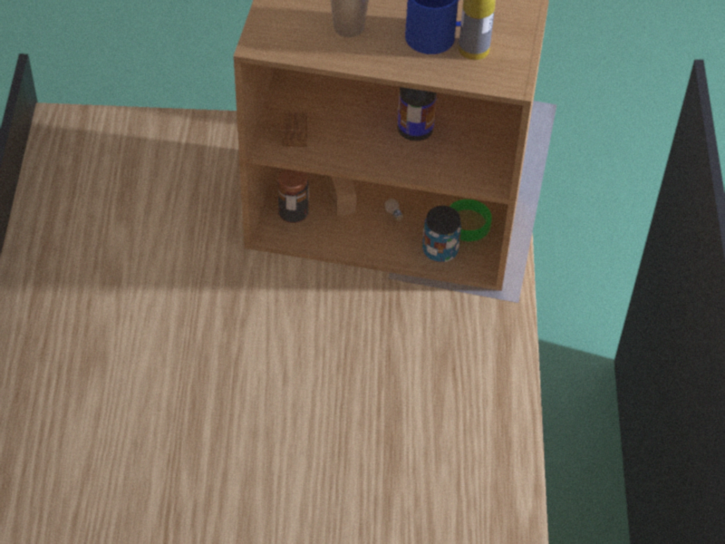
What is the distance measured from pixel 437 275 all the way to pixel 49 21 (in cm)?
225.1

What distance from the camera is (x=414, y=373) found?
2894 mm

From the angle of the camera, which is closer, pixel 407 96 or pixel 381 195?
pixel 407 96

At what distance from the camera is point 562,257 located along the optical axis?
424.5 cm

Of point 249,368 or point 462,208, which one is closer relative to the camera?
point 249,368

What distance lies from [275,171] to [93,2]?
6.281 feet

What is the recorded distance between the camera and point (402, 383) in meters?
2.879

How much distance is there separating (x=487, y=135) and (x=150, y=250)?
719mm

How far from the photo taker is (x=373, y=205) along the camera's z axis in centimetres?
313.8

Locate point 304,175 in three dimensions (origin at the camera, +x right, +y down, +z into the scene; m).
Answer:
(-0.115, -0.193, 3.036)

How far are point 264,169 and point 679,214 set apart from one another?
0.905 m

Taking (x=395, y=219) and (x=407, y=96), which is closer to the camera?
(x=407, y=96)

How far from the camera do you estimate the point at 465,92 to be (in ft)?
8.602

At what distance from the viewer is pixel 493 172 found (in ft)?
9.359

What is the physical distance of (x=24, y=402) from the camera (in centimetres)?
283.1

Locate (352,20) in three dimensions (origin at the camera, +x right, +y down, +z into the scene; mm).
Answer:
(-18, -441, 2659)

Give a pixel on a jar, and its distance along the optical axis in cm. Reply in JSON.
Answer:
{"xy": [441, 234], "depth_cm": 297.8}

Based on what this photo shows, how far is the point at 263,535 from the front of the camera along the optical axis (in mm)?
2670
